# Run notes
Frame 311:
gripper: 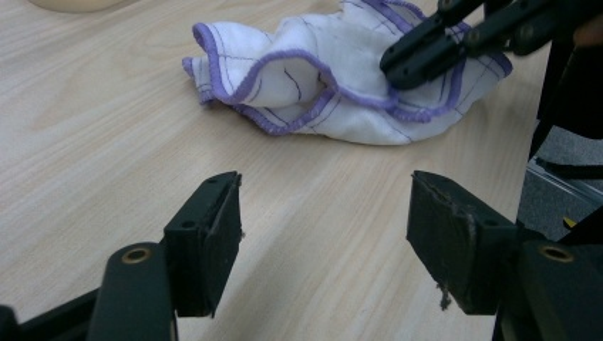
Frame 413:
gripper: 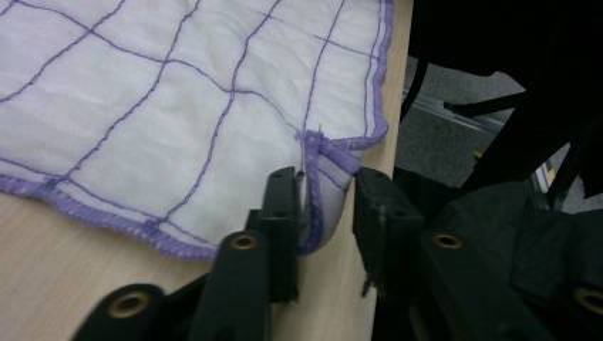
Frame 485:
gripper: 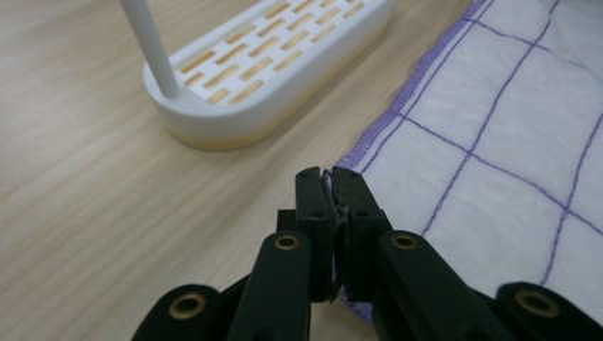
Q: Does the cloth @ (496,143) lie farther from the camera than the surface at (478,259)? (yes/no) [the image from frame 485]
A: yes
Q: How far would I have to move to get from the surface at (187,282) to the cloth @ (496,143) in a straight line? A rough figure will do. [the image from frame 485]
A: 155 millimetres
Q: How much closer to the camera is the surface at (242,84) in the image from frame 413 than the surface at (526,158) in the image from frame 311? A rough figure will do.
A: 58 millimetres
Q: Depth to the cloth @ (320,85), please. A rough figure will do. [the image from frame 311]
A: 169 millimetres
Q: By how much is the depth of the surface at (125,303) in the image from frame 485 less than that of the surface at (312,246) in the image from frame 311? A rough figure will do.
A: 42 millimetres
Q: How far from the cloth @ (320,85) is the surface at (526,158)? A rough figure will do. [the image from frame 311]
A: 166 millimetres
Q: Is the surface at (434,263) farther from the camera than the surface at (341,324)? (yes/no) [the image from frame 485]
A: no
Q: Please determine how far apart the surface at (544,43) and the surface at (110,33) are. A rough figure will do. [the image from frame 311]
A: 253 millimetres
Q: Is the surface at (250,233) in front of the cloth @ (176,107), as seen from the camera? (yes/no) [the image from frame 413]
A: yes
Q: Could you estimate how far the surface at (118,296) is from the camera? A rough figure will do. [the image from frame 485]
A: 110 millimetres
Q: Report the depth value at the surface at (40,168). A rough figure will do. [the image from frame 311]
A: 144 millimetres
